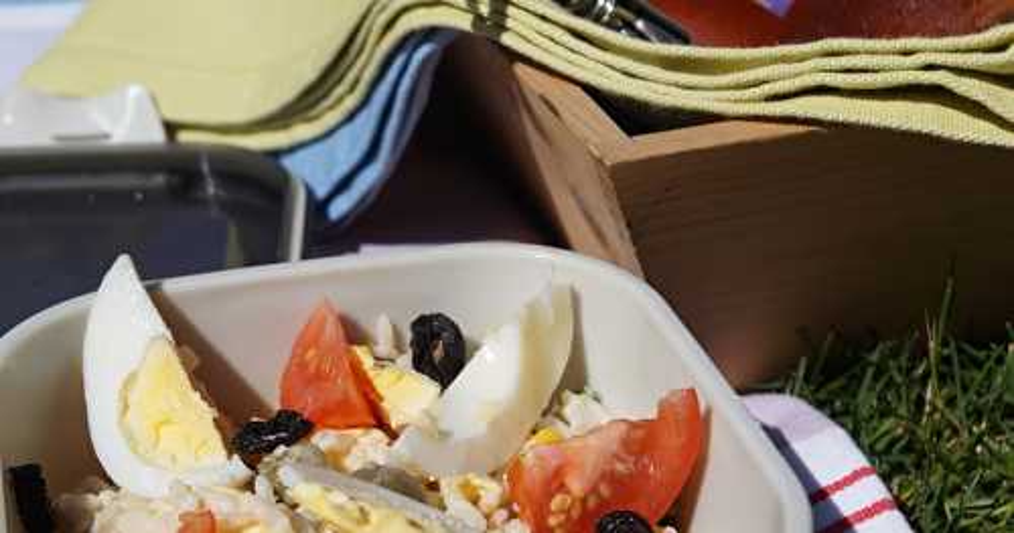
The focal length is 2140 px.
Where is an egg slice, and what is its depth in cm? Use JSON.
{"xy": [147, 398], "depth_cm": 49.4}
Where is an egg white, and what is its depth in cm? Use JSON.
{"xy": [110, 373], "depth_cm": 49.4}
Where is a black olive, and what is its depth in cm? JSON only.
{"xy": [270, 432], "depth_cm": 49.3}
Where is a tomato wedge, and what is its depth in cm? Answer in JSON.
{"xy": [329, 377], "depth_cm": 50.8}
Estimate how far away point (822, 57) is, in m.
0.54
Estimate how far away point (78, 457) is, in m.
0.51
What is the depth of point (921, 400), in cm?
59.5
